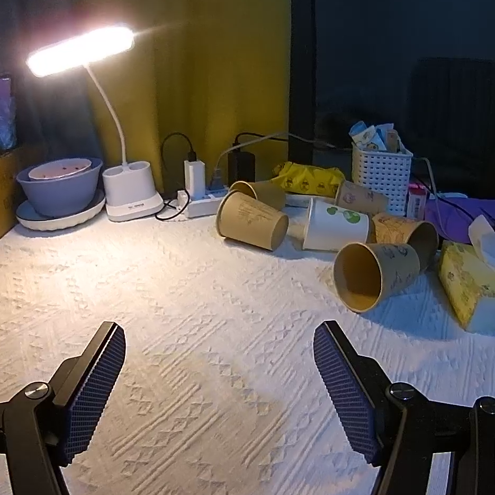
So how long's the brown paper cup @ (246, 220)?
3.8in
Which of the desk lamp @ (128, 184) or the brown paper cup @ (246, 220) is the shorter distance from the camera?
the brown paper cup
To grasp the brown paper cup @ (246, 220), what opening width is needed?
2.3in
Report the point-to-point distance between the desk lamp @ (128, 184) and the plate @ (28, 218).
7.6in
